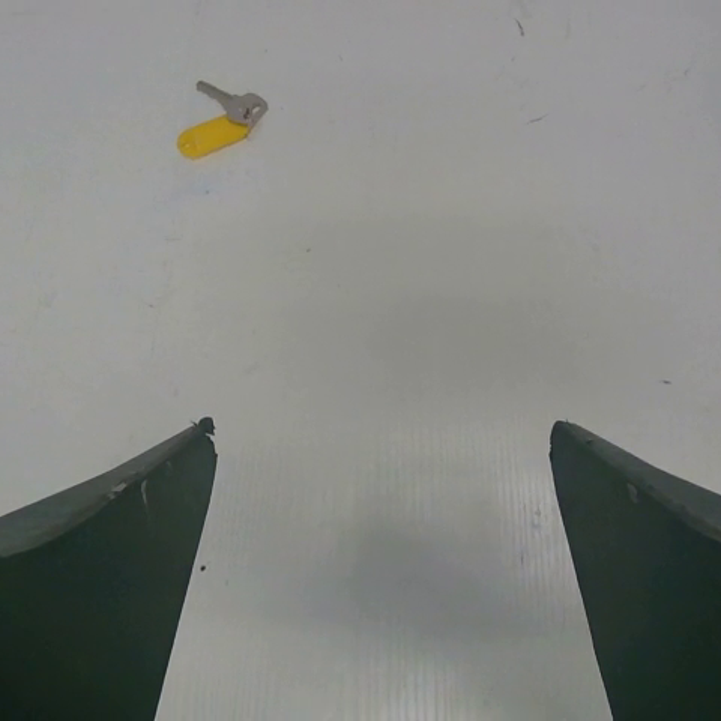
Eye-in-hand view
Input: Find the left/right offset of the small yellow-headed key at 199,141 relative to the tips of the gripper. Measure in metres. Answer in JSON. Count right as positive.
Output: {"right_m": -0.117}
Input: How much more must the gripper move forward for its fingers to be level with the small yellow-headed key at 199,141? Measure in metres. Answer in JSON.
Output: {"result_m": 0.261}
